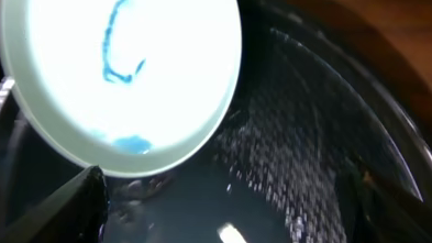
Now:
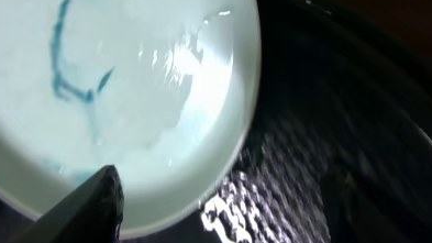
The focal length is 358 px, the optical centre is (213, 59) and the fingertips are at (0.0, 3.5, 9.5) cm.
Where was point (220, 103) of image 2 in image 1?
[218, 79]
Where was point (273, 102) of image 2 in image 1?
[255, 76]
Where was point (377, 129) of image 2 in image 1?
[322, 89]
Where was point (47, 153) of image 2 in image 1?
[98, 124]
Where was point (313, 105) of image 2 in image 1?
[281, 76]
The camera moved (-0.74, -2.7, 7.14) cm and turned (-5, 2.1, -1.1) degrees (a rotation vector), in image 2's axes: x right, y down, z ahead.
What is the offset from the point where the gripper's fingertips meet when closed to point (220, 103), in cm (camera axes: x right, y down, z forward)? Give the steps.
In image 1: (218, 79)
Lens distortion: small
Corrected for the turn = (218, 79) rotated by (5, -2.1, 1.1) degrees = (205, 48)
Shift in y = 48 - 103 = -55 px
Pixels from centre = 48 - 59 = -11 px
Depth = (focal length * move down - pixels from centre * move ahead) / shift = (358 * (-2.7) - (-11) * 7.14) / (-55) = (-966.6 - (-78.54)) / (-55) = -888.06 / (-55) = 16.1 cm
Right of the camera = (x - centre x) * depth / focal length = (220 - 213) * 16.1 / 358 = 0.3 cm
Down from the camera = (y - centre y) * depth / focal length = (103 - 59) * 16.1 / 358 = 2.0 cm
Offset = (right, down, depth) - fingertips = (0.3, 2.0, 16.1) - (0.0, 3.5, 9.5) = (0.3, -1.5, 6.6) cm
Would closing now pinch that exact spot? no
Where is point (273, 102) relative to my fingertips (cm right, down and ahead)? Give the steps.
In image 1: (255, 76)
Lens distortion: small
Corrected for the turn = (255, 76) rotated by (5, -2.1, 1.1) degrees = (242, 45)
Shift in y = 45 - 102 = -57 px
Pixels from centre = 45 - 59 = -14 px
Depth = (focal length * move down - pixels from centre * move ahead) / shift = (358 * (-2.7) - (-14) * 7.14) / (-57) = (-966.6 - (-99.96)) / (-57) = -866.64 / (-57) = 15.2 cm
Right of the camera = (x - centre x) * depth / focal length = (273 - 213) * 15.2 / 358 = 2.5 cm
Down from the camera = (y - centre y) * depth / focal length = (102 - 59) * 15.2 / 358 = 1.8 cm
Offset = (right, down, depth) - fingertips = (2.5, 1.8, 15.2) - (0.0, 3.5, 9.5) = (2.5, -1.7, 5.7) cm
Would closing now pinch that exact spot? no
